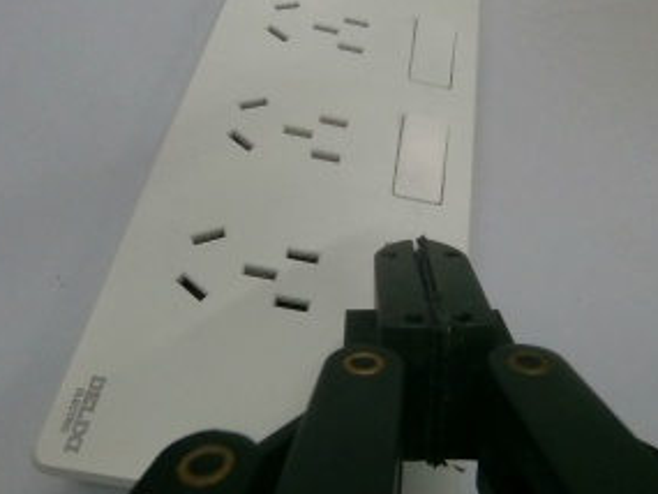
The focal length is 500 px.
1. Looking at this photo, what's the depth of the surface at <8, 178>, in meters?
0.155 m.
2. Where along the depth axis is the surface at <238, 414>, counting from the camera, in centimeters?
10.5 cm.
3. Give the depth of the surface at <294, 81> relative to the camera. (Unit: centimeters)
15.1 cm.
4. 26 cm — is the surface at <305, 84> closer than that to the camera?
Yes.
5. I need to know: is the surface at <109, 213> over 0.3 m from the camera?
No.
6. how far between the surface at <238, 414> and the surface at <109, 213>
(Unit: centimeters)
7.9 cm.
